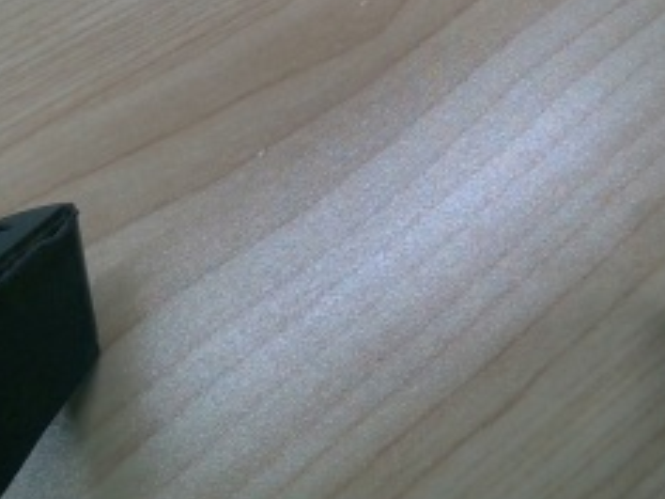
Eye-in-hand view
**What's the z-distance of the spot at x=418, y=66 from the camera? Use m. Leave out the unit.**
0.116

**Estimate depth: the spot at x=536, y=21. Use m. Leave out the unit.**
0.120

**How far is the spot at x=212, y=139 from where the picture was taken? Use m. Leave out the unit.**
0.111

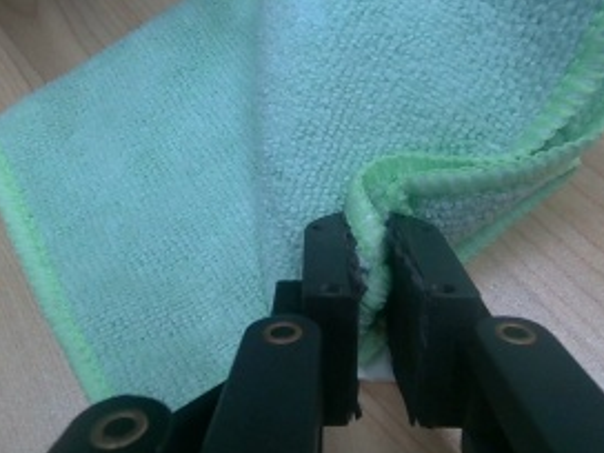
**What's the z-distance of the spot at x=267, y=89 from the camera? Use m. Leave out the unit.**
0.113

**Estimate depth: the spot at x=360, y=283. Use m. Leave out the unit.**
0.084

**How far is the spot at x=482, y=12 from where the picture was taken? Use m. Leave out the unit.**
0.094

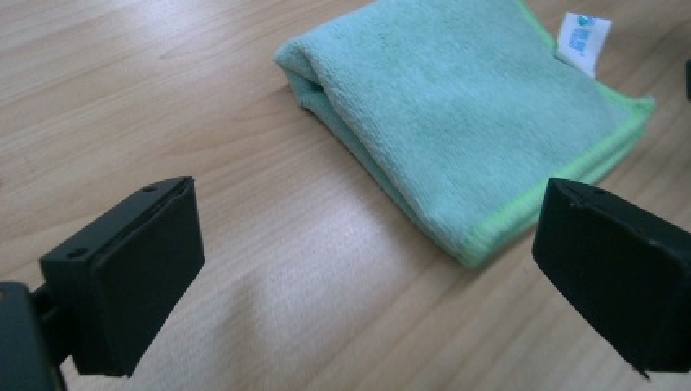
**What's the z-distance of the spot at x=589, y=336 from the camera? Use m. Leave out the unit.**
0.126

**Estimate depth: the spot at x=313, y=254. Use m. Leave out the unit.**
0.134

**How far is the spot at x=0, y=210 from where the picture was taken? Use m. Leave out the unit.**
0.134

